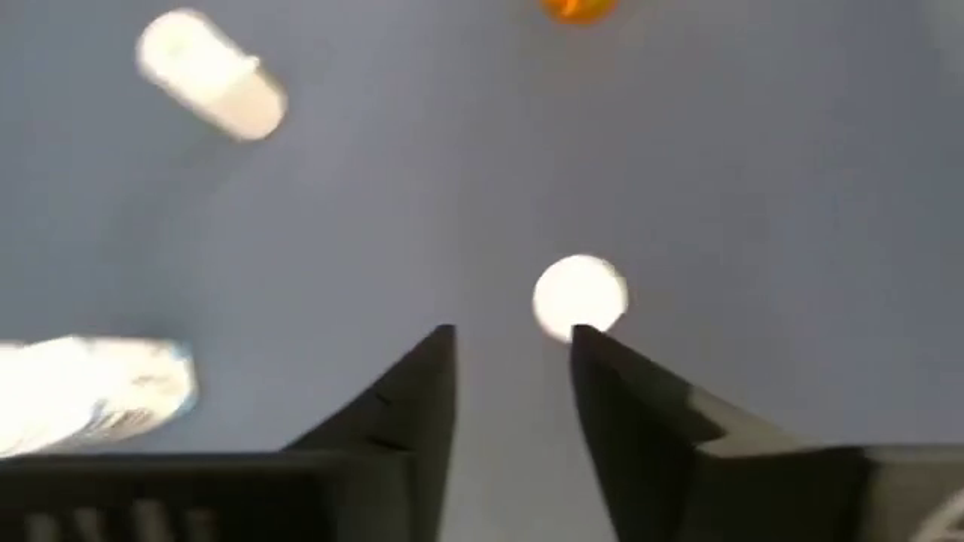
* **left-right and up-down from the tool axis to the white bottle at (92, 390):** Left: 6.2 in, down: 2.1 in.
* **tool tip to the white bottle at (92, 390) along axis:** 2.4 in.
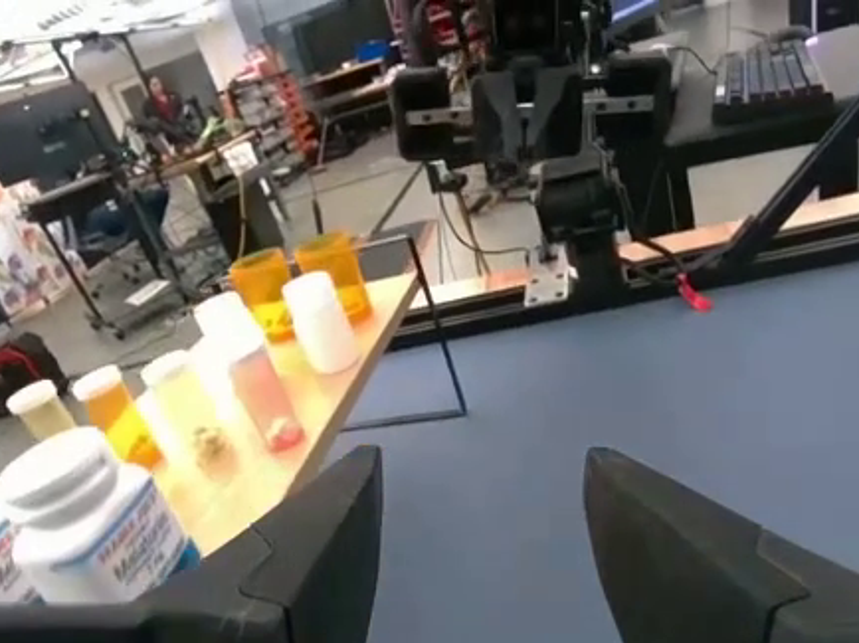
* **left-right and up-down from the tool axis to the bottle at (101, 545):** Left: 4.9 in, down: 3.2 in.
* **tool tip to the white cap at (36, 394) along axis:** 9.8 in.
